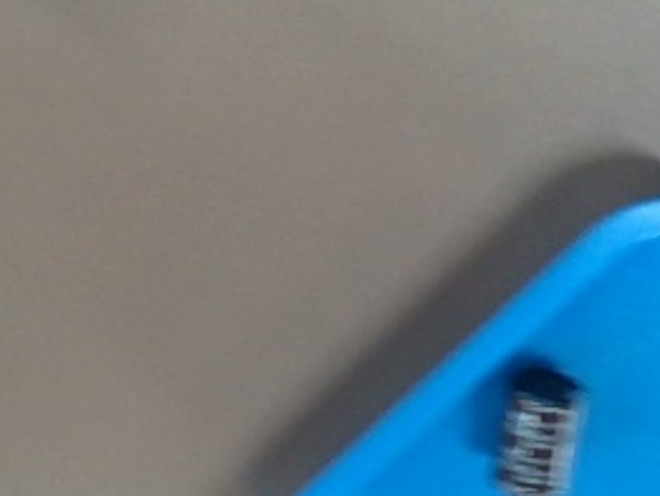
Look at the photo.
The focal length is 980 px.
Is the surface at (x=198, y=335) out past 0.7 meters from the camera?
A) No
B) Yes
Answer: A
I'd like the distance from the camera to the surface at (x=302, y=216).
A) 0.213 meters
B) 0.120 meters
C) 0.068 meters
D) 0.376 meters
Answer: D
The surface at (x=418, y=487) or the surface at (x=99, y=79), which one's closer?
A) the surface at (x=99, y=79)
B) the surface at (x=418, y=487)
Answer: A
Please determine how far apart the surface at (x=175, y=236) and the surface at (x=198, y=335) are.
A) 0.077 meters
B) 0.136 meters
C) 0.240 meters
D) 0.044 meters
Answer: D
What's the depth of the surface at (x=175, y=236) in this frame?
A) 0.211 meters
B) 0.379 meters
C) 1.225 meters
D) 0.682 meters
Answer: B
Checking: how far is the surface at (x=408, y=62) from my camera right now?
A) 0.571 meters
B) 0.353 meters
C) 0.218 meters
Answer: B
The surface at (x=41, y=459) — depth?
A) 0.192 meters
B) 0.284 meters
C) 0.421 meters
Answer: C
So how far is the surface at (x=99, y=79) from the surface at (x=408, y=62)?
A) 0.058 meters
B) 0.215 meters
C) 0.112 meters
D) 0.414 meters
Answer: C
